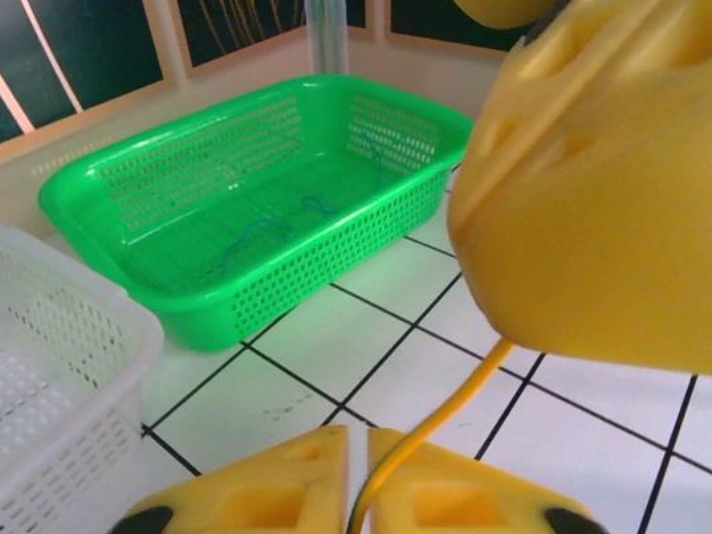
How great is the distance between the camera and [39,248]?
37.4 centimetres

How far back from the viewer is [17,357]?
42.8cm

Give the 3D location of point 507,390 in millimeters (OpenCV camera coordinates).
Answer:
(113, 92, 393)

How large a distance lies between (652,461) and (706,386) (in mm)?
86

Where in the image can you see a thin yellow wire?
(451, 408)

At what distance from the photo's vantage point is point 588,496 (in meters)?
0.329

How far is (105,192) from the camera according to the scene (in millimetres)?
506

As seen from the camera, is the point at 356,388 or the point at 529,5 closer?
the point at 356,388

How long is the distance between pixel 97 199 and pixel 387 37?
0.459m

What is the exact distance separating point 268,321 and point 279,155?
0.269 metres

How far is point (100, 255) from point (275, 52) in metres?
0.464

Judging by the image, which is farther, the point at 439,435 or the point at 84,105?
the point at 84,105

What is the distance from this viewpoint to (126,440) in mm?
336

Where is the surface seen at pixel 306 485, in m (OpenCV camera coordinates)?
(-0.007, 0.030, 0.071)

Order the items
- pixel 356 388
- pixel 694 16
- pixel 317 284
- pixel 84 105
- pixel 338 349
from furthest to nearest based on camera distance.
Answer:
1. pixel 84 105
2. pixel 317 284
3. pixel 338 349
4. pixel 356 388
5. pixel 694 16

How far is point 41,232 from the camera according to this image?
55.9cm

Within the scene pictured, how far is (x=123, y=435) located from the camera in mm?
329

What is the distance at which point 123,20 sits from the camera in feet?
1.801
